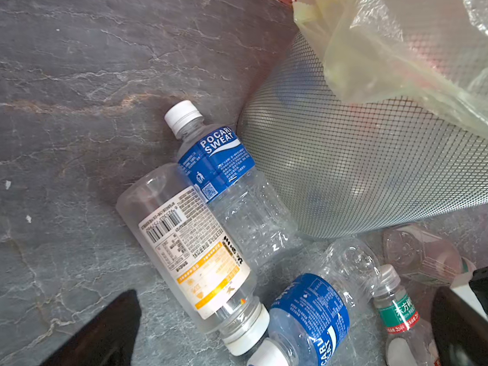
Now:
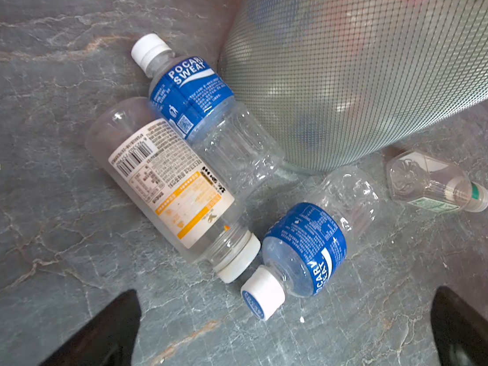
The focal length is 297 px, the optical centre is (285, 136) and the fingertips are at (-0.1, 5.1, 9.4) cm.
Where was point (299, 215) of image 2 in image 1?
[307, 288]
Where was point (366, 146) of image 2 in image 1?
[372, 224]
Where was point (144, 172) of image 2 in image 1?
[172, 240]
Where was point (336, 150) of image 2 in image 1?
[345, 225]
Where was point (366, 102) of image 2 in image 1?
[381, 192]
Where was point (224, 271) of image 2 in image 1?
[234, 344]
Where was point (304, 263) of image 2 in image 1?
[310, 340]
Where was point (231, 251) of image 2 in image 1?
[243, 324]
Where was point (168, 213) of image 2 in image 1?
[189, 282]
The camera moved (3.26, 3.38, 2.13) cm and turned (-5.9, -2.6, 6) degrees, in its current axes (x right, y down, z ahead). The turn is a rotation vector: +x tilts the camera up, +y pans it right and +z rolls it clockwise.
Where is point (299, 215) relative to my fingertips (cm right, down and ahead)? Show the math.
In image 1: (307, 288)
Lens distortion: small
Without the rotation = (307, 288) rotated by (5.9, 2.6, -6) degrees = (333, 248)
Shift in x = 333 - 299 = 34 px
Pixels from centre = 333 - 285 = 48 px
Depth = (focal length * move right - pixels from centre * move ahead) / shift = (297 * 3.26 - 48 * 2.13) / 34 = (968.22 - 102.24) / 34 = 865.98 / 34 = 25.5 cm
Right of the camera: about 1.2 cm
Down from the camera: about 6.3 cm
From the fingertips = (right, down, depth) - fingertips = (1.2, 6.3, 25.5) - (-0.1, 5.1, 9.4) = (1.3, 1.2, 16.1) cm
If I closed now, would that point be between the fingertips? no
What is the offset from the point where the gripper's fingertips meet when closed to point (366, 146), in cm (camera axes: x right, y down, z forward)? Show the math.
In image 1: (372, 224)
Lens distortion: small, but non-square pixels can throw off triangulation
Estimated depth: about 28.0 cm
Right of the camera = (x - centre x) * depth / focal length = (366 - 285) * 28.0 / 297 = 7.6 cm
Down from the camera = (y - centre y) * depth / focal length = (146 - 136) * 28.0 / 297 = 0.9 cm
From the fingertips = (right, down, depth) - fingertips = (7.6, 0.9, 28.0) - (-0.1, 5.1, 9.4) = (7.7, -4.2, 18.6) cm
If I closed now, would that point be between the fingertips? no
